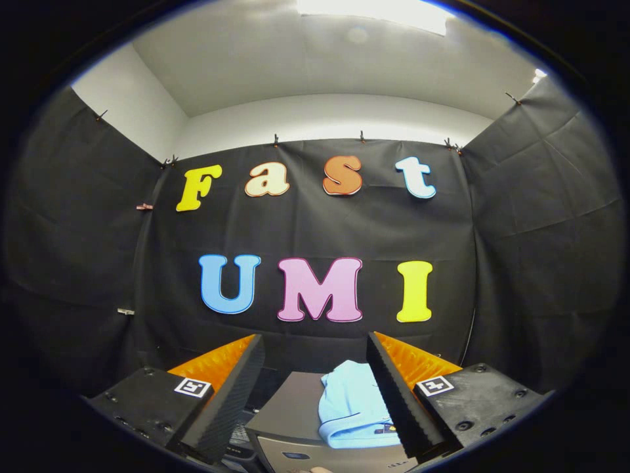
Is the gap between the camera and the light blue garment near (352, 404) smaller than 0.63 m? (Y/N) Y
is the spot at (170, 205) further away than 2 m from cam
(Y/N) N
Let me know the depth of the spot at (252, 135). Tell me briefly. The spot at (252, 135) sits 1.387 m from the camera.
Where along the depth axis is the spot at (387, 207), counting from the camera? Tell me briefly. The camera depth at the spot at (387, 207) is 0.939 m.
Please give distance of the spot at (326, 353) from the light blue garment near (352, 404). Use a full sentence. The vector from the spot at (326, 353) to the light blue garment near (352, 404) has a length of 0.497 m.
